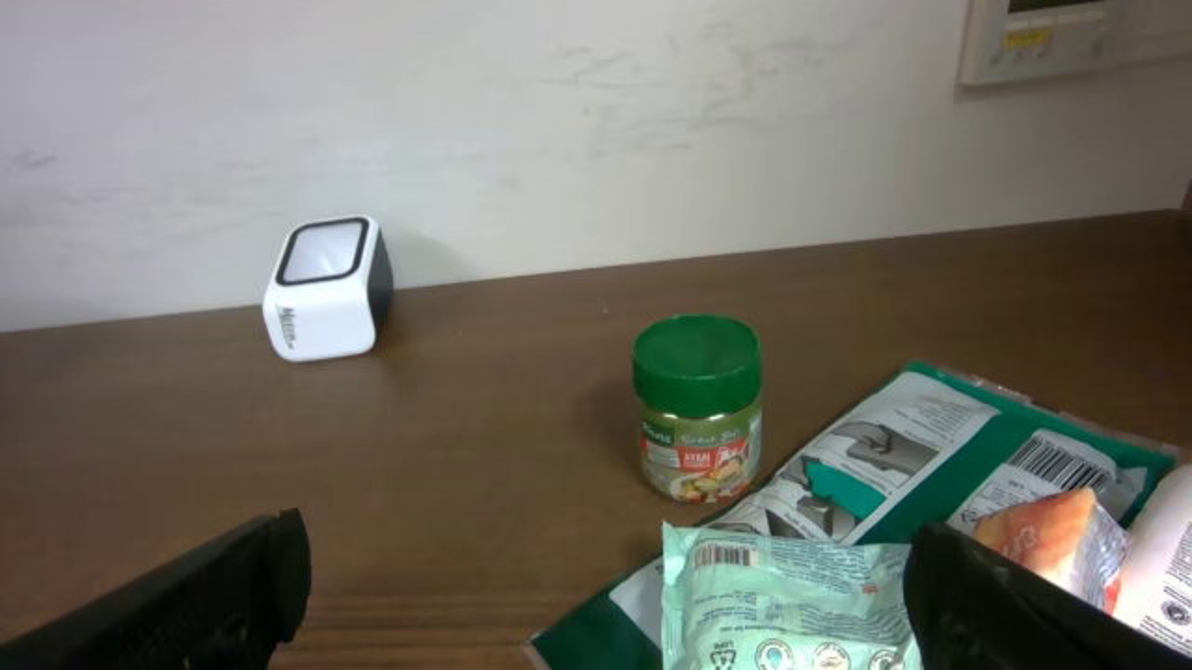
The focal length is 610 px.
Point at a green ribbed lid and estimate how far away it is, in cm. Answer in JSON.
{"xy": [697, 352], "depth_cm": 30.0}
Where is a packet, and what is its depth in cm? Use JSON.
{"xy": [779, 603], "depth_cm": 22.4}
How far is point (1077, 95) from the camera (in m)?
0.534
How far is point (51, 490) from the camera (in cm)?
40.6
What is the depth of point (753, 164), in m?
0.572
